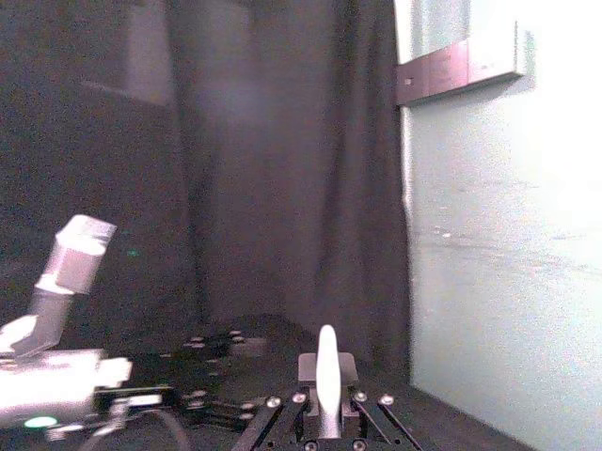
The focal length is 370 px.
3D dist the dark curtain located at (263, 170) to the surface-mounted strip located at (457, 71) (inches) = 16.8
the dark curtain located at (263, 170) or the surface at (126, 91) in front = surface at (126, 91)
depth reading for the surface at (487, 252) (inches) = 28.2
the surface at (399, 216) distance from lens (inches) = 33.1
